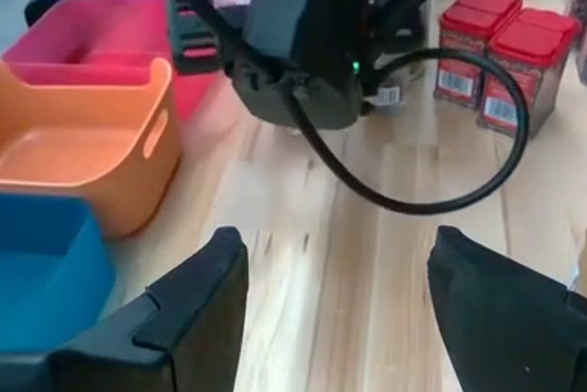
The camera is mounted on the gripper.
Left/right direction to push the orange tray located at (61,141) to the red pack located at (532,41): right.
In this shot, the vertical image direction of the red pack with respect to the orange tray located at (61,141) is up.
